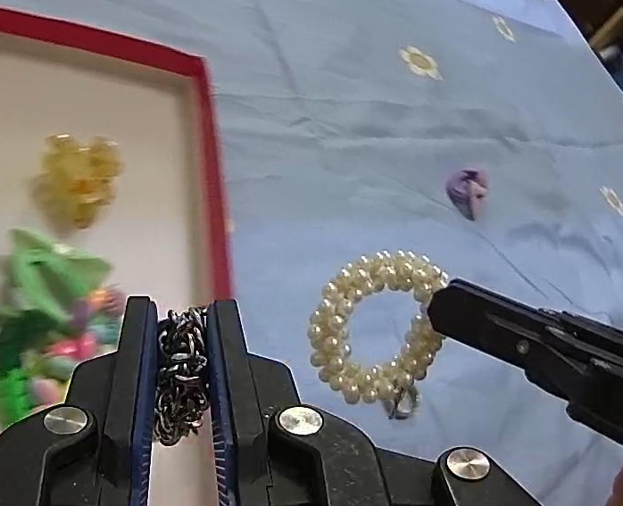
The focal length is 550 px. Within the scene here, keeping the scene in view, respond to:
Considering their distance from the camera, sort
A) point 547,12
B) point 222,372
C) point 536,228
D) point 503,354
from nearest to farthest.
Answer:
point 222,372 → point 503,354 → point 536,228 → point 547,12

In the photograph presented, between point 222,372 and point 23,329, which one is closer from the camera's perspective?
point 222,372

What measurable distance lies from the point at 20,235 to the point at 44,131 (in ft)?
0.264

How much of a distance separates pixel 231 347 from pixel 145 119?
238 mm

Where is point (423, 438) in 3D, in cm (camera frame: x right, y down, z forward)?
(6.8, 10.6, 30.1)

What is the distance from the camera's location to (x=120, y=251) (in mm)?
256

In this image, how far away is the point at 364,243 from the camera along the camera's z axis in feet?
1.168

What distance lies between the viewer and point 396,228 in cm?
38.2

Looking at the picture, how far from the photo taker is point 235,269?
290 millimetres

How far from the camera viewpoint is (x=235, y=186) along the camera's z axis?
32.0cm

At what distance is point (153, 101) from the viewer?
12.37 inches

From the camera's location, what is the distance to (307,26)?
17.69 inches

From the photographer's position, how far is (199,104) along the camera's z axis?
314 millimetres

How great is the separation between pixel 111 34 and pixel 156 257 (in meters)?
0.140

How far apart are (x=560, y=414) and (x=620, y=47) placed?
198.2 cm

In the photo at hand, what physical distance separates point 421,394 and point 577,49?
2.813 feet

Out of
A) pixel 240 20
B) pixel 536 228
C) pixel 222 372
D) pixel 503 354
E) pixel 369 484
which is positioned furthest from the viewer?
pixel 536 228

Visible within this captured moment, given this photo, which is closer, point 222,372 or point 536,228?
point 222,372

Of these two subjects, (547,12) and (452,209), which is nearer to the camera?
(452,209)

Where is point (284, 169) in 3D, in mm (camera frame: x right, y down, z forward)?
(-17, -53, 350)

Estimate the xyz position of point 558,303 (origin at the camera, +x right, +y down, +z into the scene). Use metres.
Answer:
(0.217, 0.049, 0.446)

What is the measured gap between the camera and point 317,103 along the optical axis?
1.321 ft

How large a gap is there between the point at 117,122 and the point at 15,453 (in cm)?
25.7
